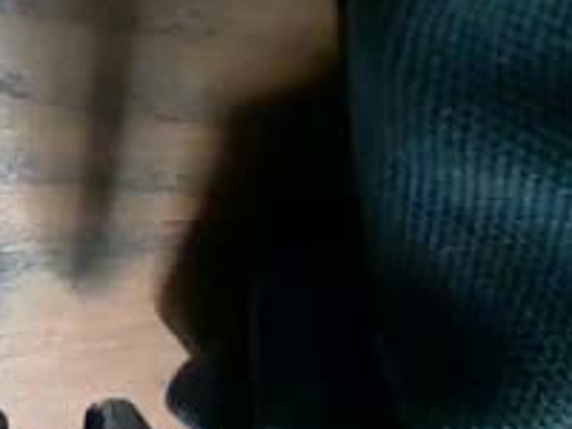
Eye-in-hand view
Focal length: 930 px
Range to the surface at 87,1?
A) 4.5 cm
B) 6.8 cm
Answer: B
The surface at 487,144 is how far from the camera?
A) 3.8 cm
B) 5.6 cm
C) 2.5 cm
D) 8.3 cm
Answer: D
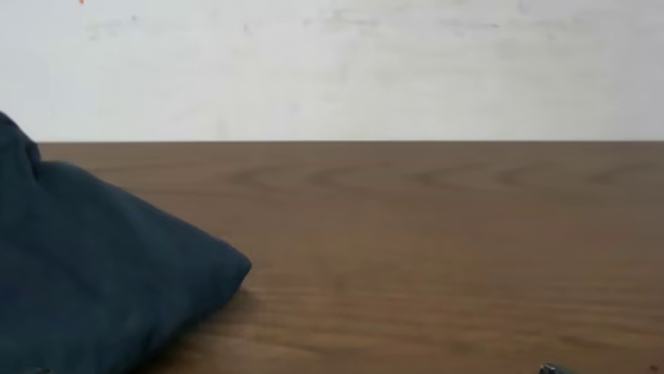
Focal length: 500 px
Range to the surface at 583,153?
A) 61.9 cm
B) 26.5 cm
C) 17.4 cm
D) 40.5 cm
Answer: A
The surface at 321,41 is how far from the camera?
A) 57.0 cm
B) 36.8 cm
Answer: A
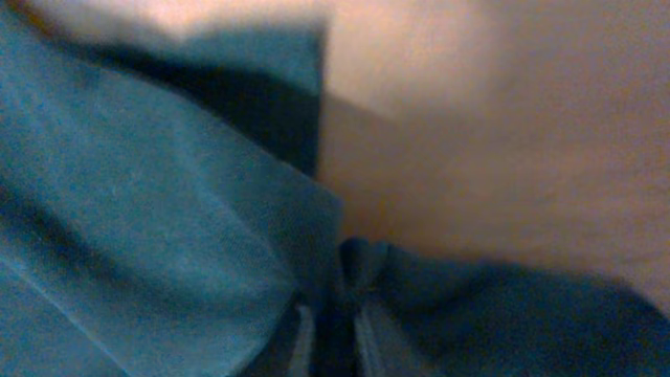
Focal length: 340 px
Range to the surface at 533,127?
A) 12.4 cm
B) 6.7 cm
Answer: A
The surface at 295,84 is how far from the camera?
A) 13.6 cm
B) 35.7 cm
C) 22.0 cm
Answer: A
